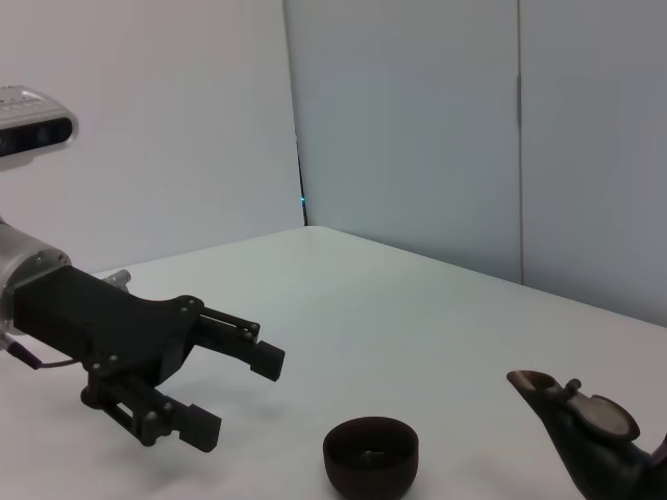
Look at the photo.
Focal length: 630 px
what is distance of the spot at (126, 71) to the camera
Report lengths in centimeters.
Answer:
77 centimeters, roughly.
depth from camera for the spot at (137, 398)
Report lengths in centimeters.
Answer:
It's about 33 centimeters away.
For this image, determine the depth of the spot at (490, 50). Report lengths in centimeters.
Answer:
Around 62 centimeters.
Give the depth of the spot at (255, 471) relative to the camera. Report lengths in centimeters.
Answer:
37 centimeters.
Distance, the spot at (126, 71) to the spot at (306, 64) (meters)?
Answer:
It comes to 0.24 meters.
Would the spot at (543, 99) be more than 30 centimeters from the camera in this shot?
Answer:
Yep
